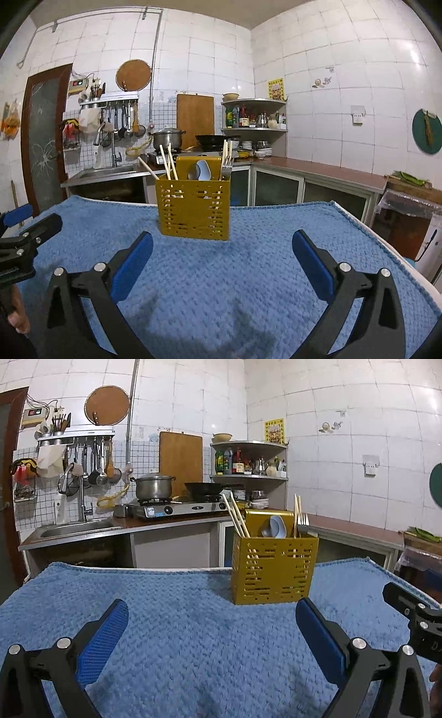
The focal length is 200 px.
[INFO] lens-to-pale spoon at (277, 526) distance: 0.39 meters
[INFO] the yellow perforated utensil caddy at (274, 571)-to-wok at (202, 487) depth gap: 1.10 meters
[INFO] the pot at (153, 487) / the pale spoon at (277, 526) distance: 1.01 meters
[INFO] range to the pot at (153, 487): 1.20 meters
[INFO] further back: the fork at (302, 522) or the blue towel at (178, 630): The fork
